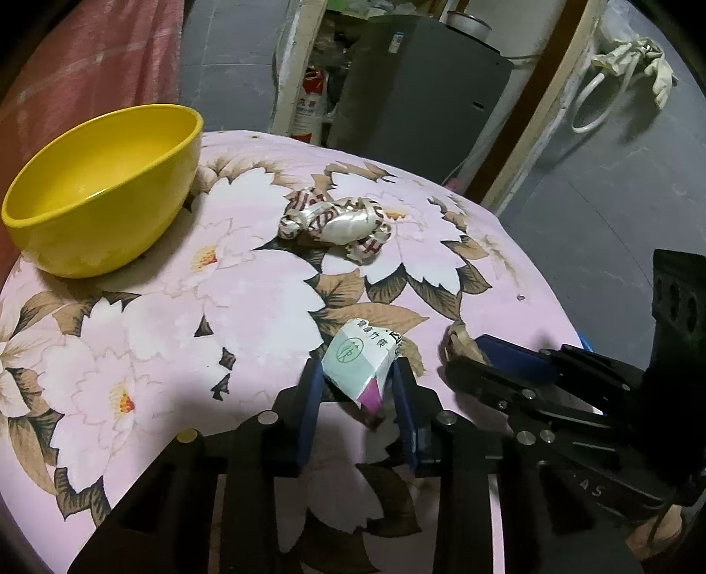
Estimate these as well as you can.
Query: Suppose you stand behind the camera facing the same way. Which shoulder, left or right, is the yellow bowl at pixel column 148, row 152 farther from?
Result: right
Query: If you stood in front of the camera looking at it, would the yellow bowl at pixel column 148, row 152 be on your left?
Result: no
